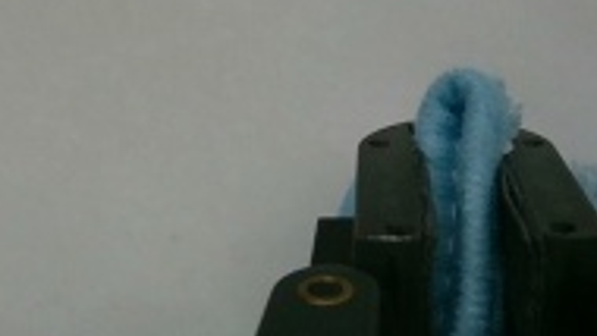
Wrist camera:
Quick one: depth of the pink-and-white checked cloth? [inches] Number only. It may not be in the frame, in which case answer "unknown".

unknown

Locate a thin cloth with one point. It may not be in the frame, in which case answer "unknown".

(463, 230)

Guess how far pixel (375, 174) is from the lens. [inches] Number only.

3.6

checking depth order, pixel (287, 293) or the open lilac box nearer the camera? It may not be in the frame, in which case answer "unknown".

unknown

